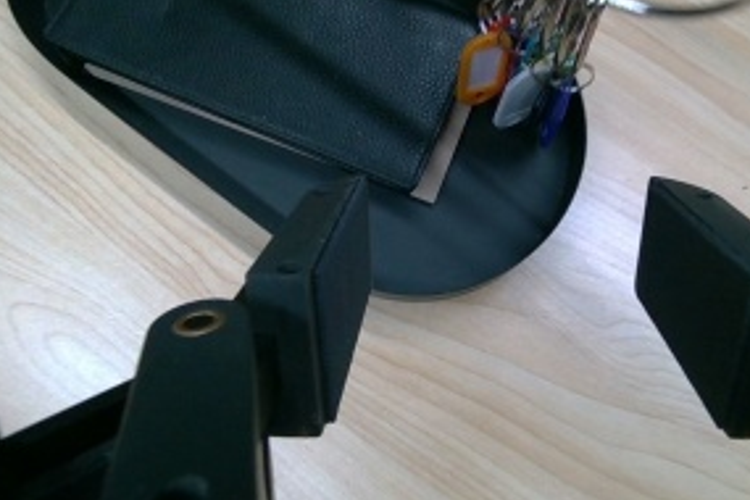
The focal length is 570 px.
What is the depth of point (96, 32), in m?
0.262
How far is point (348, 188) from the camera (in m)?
0.102
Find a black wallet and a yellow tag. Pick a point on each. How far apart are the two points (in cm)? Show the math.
Black wallet: pixel (288, 48), depth ≈ 26.4 cm
Yellow tag: pixel (485, 56), depth ≈ 25.2 cm
Difference across the image ≈ 9.1 cm
Depth difference = 26.4 - 25.2 = 1.2 cm
Total distance = √(difference across the image² + depth difference²) = √(9.1² + 1.2²) = 9.2 cm
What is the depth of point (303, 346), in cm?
7.5
